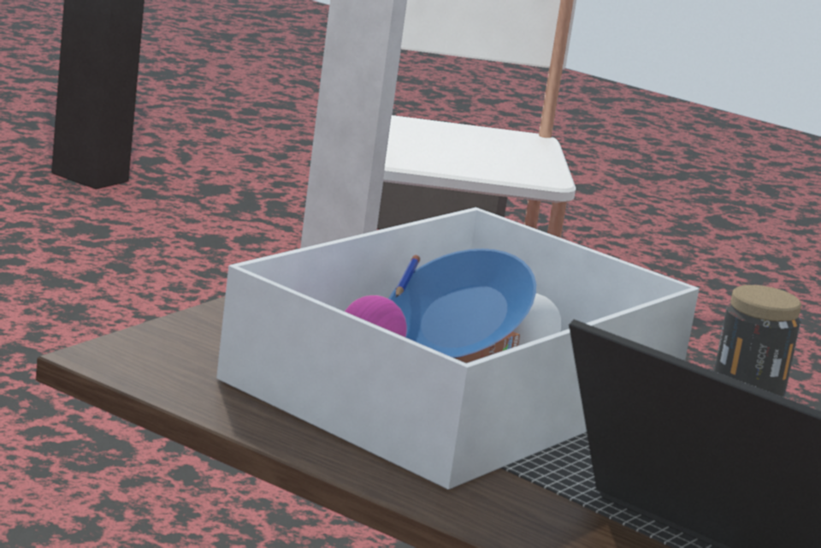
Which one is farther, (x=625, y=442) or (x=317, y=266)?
(x=317, y=266)

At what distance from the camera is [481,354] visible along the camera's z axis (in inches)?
75.39

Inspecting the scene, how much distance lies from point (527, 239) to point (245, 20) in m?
5.000

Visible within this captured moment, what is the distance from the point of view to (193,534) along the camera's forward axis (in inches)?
118.09

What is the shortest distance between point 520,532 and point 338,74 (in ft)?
6.148

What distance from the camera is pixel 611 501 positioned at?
5.544 ft

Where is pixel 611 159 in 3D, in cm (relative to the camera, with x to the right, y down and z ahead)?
(61.8, -35.2, 567.1)

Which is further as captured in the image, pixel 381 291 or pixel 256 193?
pixel 256 193

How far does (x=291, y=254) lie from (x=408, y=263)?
20.1 cm

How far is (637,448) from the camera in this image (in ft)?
5.285

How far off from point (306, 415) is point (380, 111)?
1635 mm

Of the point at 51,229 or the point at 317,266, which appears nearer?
the point at 317,266

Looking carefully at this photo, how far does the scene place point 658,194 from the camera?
5359mm

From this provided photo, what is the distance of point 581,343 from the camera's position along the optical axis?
5.126 ft

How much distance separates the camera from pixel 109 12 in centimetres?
453.2

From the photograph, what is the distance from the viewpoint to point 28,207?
176.15 inches

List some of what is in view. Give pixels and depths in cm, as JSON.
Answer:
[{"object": "pencil", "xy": [407, 275], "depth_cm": 193.3}, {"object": "plate", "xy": [466, 300], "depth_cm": 192.7}]

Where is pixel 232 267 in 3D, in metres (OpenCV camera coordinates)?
(-0.175, -0.006, 1.801)
